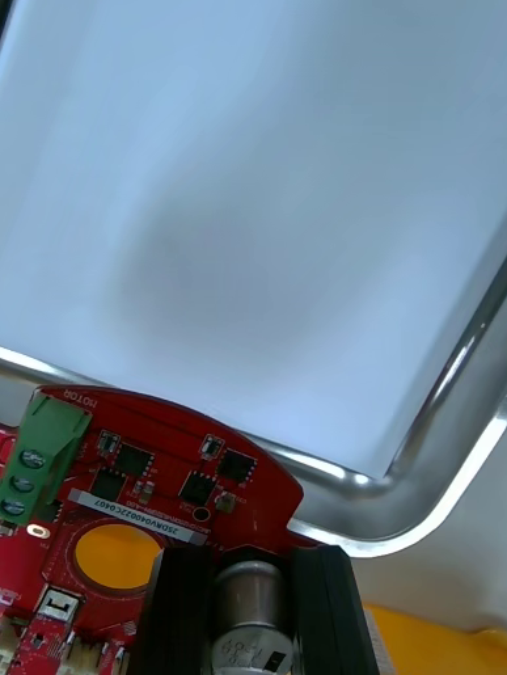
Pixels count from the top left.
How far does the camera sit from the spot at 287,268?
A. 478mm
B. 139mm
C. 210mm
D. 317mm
C

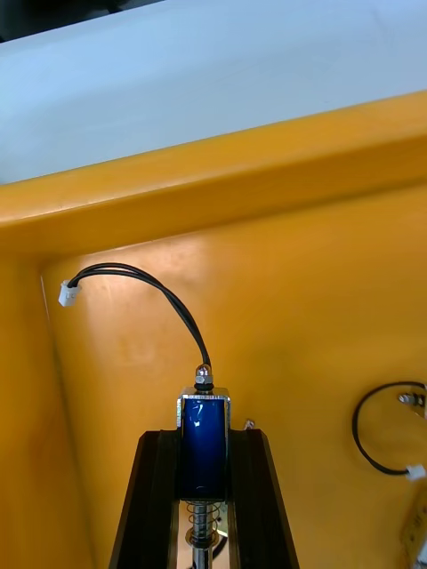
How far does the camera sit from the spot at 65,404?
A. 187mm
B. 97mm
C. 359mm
A

